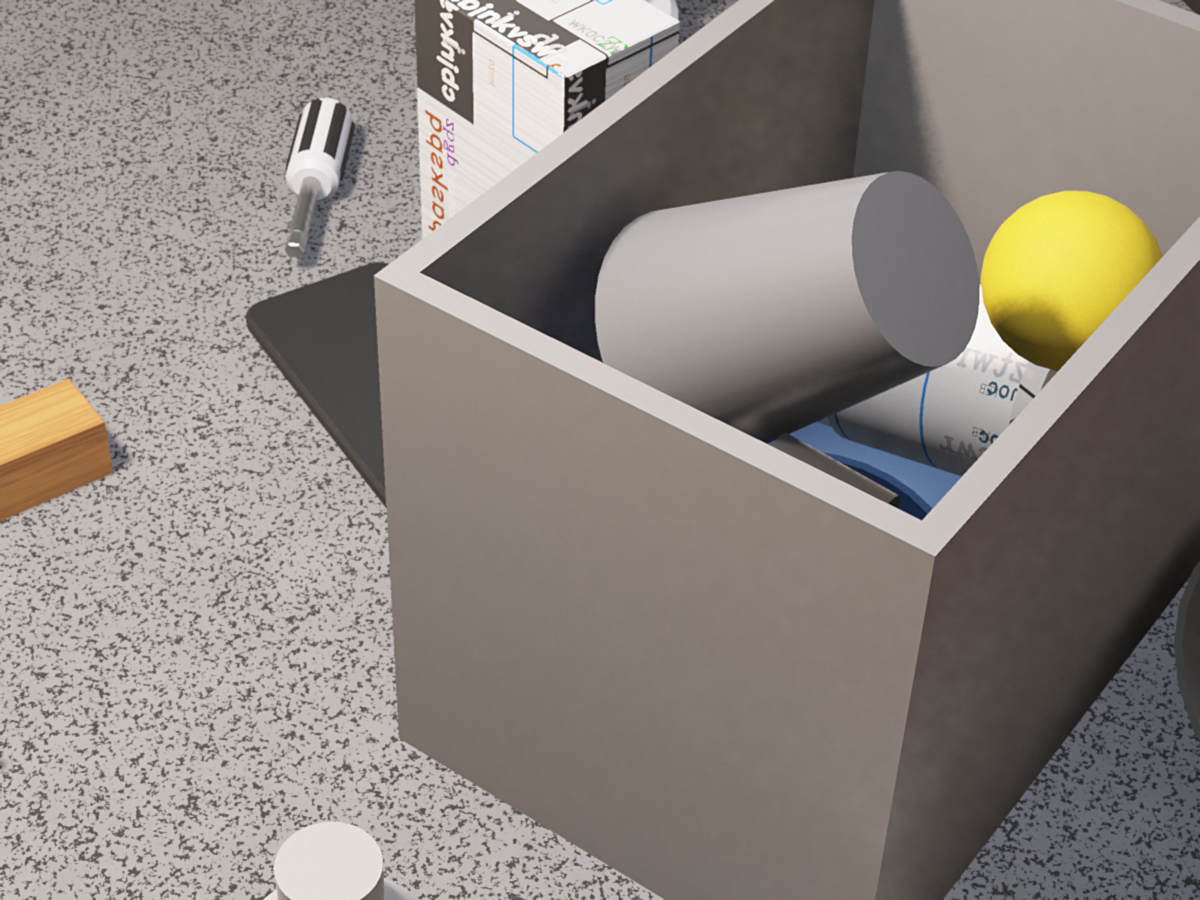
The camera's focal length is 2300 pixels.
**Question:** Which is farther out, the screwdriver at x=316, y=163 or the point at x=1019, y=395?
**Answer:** the screwdriver at x=316, y=163

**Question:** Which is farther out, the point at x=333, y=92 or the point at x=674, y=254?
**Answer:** the point at x=333, y=92

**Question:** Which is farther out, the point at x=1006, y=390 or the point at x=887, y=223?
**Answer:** the point at x=1006, y=390

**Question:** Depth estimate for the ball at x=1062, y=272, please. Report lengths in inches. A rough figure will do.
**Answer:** 31 in

